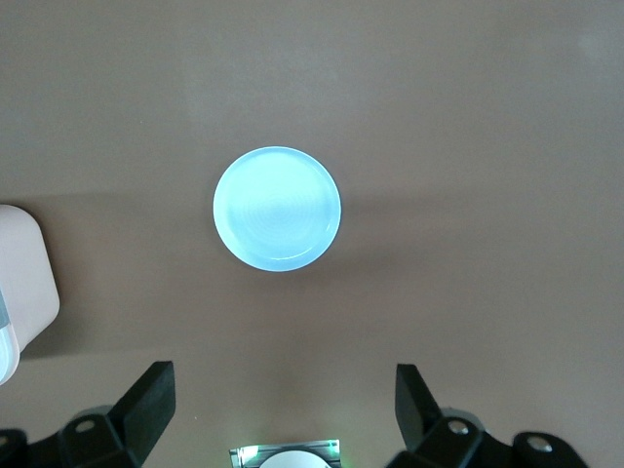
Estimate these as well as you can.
<question>How wide is the light blue plate at pixel (276, 209), so I know how far to open the claw?</question>
<answer>184 mm</answer>
<question>Give me the range from the camera to the light blue plate at pixel (276, 209).</question>
<answer>558 mm</answer>
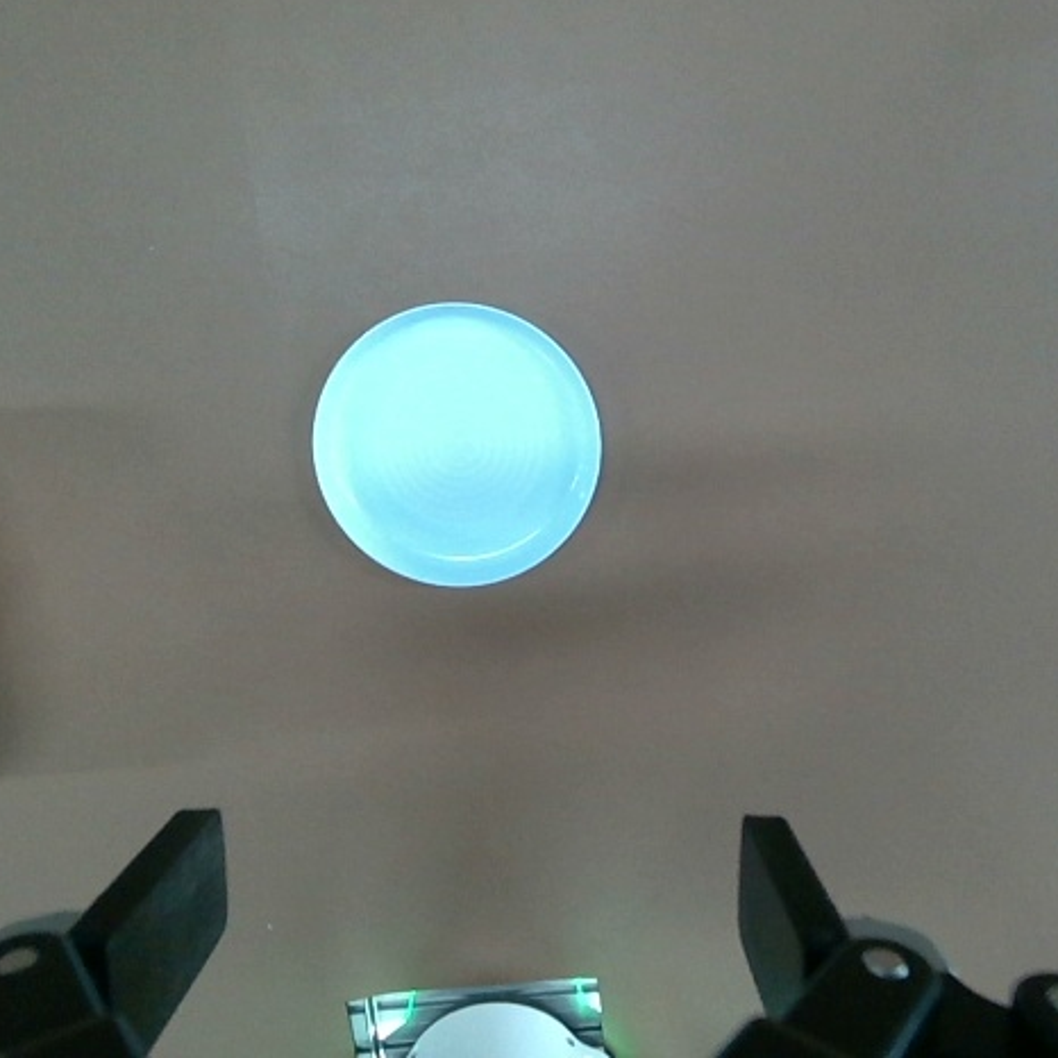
<question>Give me the range from the camera to the light blue plate at pixel (457, 427).</question>
<answer>573 mm</answer>
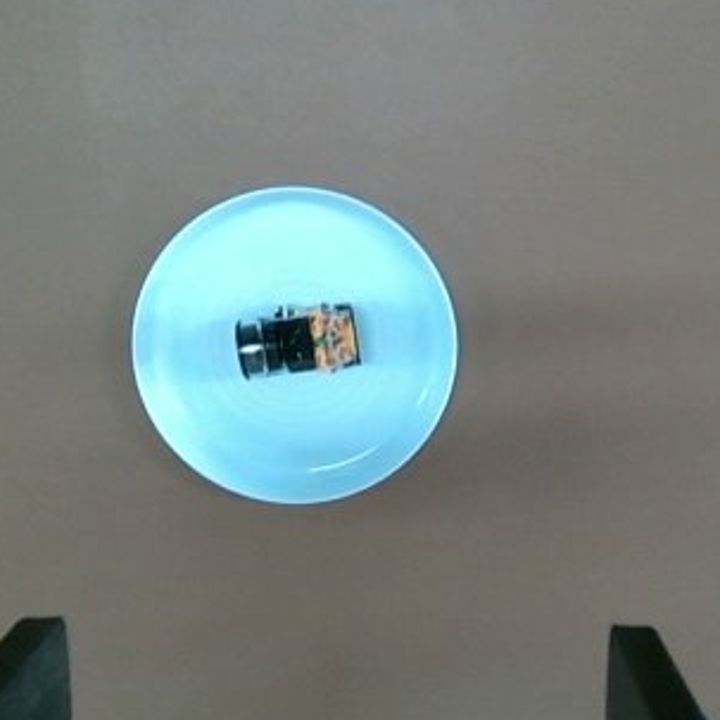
<question>Give me the range from the camera to the light blue plate at pixel (288, 438).</question>
<answer>546 mm</answer>
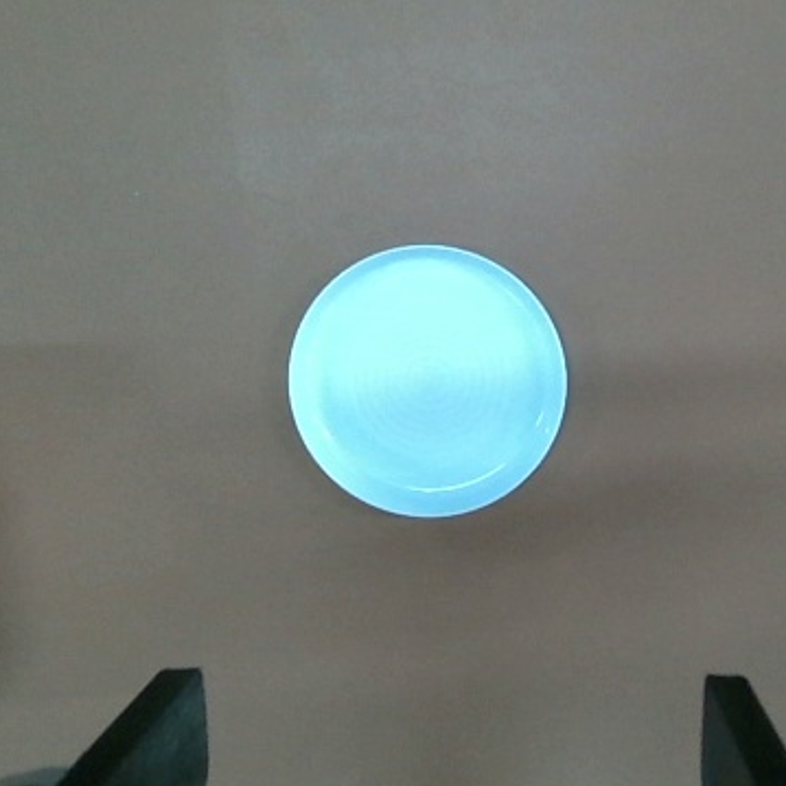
<question>Give me the range from the camera to the light blue plate at pixel (430, 371).</question>
<answer>575 mm</answer>
